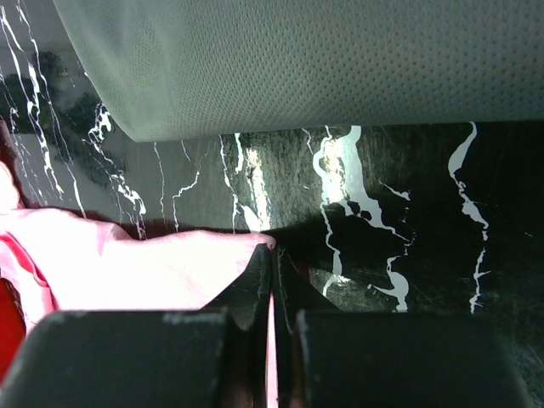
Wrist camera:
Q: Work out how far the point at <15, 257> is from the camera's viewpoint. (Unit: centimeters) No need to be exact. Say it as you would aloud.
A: Forty-five centimetres
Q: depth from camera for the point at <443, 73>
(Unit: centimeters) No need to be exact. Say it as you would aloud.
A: Six centimetres
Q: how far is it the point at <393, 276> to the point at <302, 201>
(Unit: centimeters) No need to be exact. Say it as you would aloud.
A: Five centimetres
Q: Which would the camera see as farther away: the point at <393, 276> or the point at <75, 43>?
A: The point at <75, 43>
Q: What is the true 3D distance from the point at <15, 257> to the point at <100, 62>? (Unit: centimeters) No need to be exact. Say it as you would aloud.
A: Forty-four centimetres
